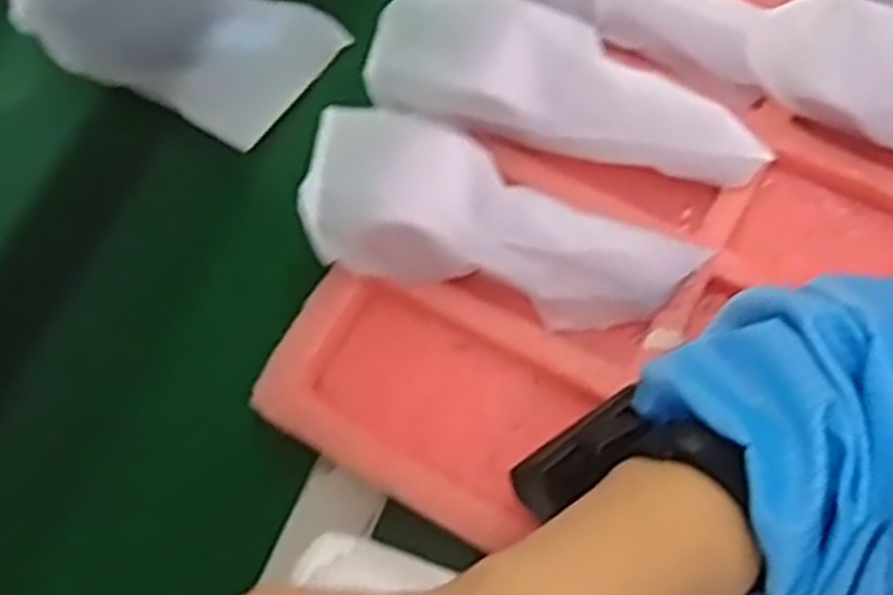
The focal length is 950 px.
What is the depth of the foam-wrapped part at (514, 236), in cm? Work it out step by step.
Endpoints: (310, 160), (698, 270)
Actual size ≈ 19.9 cm
Apparent size = √((698 - 310)² + (270 - 160)²) = 403 px
Distance = focal length · actual size / apparent size = 950 · 19.9 / 403 = 46.9 cm
